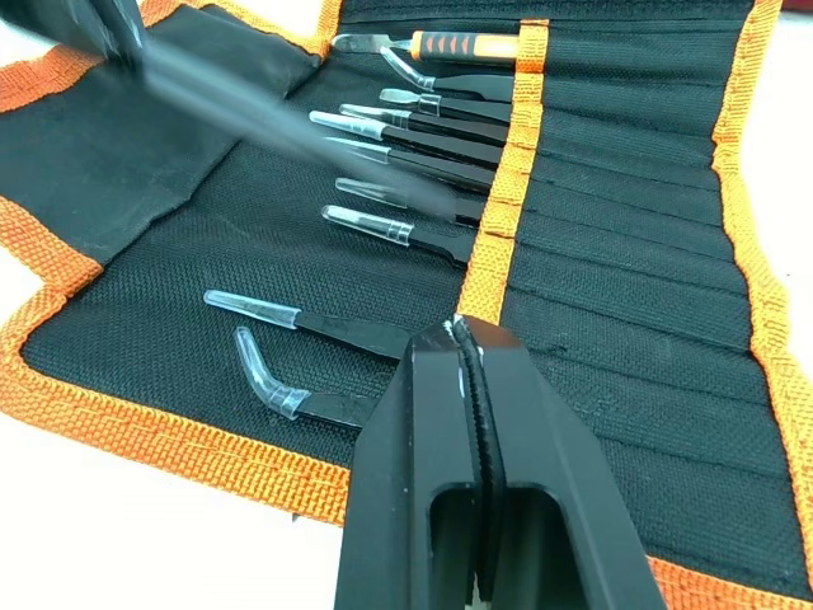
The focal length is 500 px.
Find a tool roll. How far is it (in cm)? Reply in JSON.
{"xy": [614, 257], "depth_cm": 13.7}
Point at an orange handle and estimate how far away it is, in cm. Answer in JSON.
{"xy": [464, 47], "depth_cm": 18.1}
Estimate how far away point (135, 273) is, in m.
0.13
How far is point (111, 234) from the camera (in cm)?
13.3
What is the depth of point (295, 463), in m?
0.10
